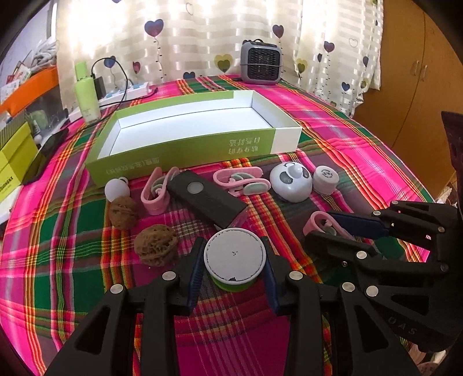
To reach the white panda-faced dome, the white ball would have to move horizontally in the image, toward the right.
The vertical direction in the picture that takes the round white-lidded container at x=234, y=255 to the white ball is up.
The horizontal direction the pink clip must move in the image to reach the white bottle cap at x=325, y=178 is right.
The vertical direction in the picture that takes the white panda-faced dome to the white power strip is up.
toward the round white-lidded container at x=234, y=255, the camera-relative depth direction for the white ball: closer
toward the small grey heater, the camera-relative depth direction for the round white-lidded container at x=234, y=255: farther
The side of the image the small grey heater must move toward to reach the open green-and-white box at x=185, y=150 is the left.
